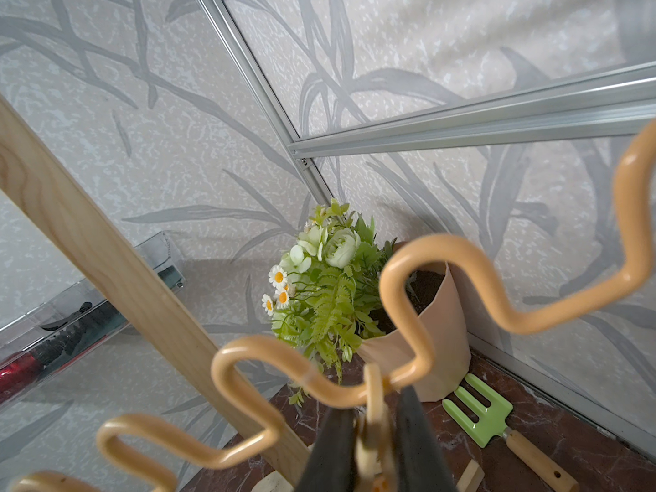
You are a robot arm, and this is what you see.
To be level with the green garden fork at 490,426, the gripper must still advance 20.1 centimeters.
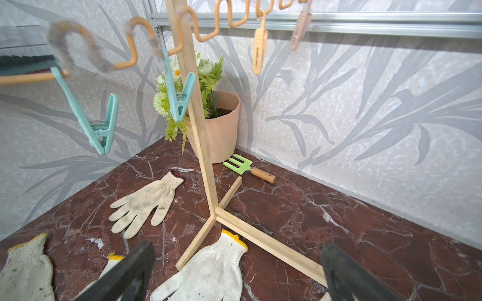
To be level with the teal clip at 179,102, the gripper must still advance 11.9 centimeters.
